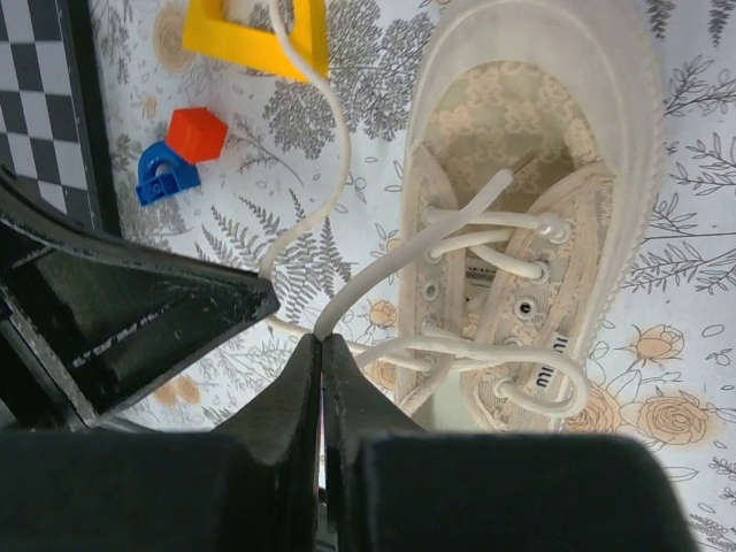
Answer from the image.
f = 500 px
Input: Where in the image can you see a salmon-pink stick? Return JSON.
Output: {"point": null}
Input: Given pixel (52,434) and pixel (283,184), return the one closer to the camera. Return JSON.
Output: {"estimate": "pixel (52,434)"}
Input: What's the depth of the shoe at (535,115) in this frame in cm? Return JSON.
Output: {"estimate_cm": 18.8}
